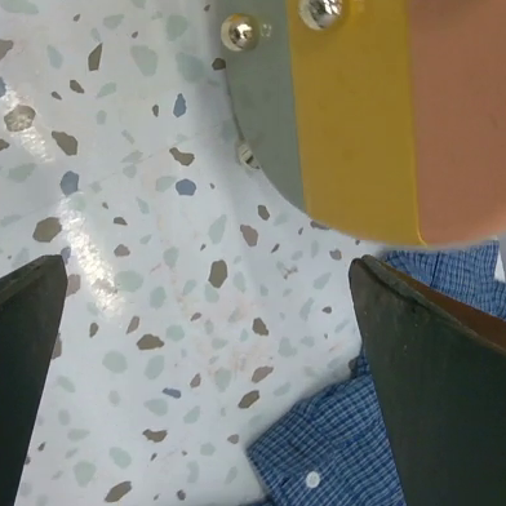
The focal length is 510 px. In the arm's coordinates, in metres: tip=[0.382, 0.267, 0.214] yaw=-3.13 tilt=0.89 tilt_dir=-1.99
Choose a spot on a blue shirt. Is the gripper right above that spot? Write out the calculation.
Blue shirt: pixel (324, 457)
Going straight down, the gripper lands at: (66, 208)
Offset right in the image ≈ 0.186 m
Offset up in the image ≈ -0.200 m
Image right, in the arm's axes = (cos(yaw), sin(yaw)) = (cos(-3.13), sin(-3.13)) = (-1.000, -0.012)
Image up, in the arm's axes = (-sin(yaw), cos(yaw)) = (0.012, -1.000)
Move = offset right × image right + offset up × image up = 0.186 × (-1.000, -0.012) + (-0.200) × (0.012, -1.000) = (-0.188, 0.198) m
Goal = tip + move = (0.382, 0.267) + (-0.188, 0.198) = (0.194, 0.465) m
Distance to move = √((-0.188)² + 0.198²) = 0.273 m
Lined up (within 0.02 m)? 0.273 ≥ 0.02, so no
